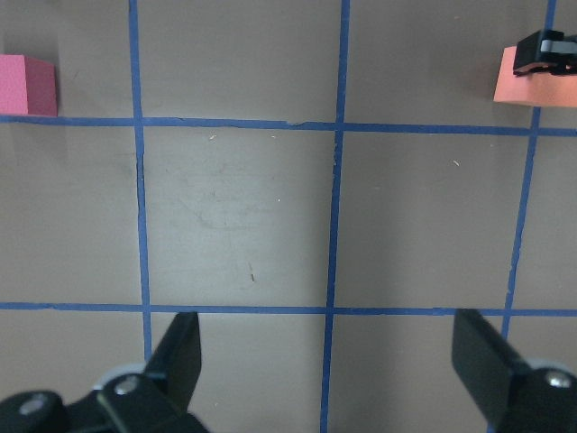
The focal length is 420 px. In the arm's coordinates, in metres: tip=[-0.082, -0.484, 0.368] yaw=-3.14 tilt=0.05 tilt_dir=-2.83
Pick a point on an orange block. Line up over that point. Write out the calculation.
Orange block: at (544, 89)
Where the gripper would land: (297, 190)
Error right in the image ≈ 0.258 m
Error up in the image ≈ 0.110 m
Image right, in the arm's axes = (cos(yaw), sin(yaw)) = (cos(-3.14), sin(-3.14)) = (-1.000, -0.002)
Image up, in the arm's axes = (-sin(yaw), cos(yaw)) = (0.002, -1.000)
Move = error right * image right + error up * image up = 0.258 * (-1.000, -0.002) + 0.110 * (0.002, -1.000) = (-0.258, -0.111) m
New position = tip + move = (-0.082, -0.484) + (-0.258, -0.111) = (-0.340, -0.595) m
Distance to move = sqrt((-0.258)^2 + (-0.111)^2) = 0.281 m
Lined up before moving (within 0.02 m)? 0.281 >= 0.02, so no
